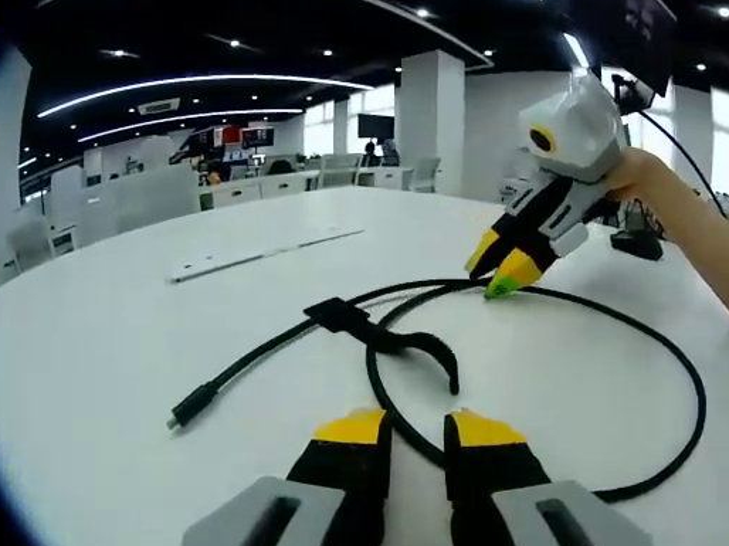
<question>What's the range from the camera to the pillar near (429,118) in millimeters?</question>
<answer>3656 millimeters.</answer>
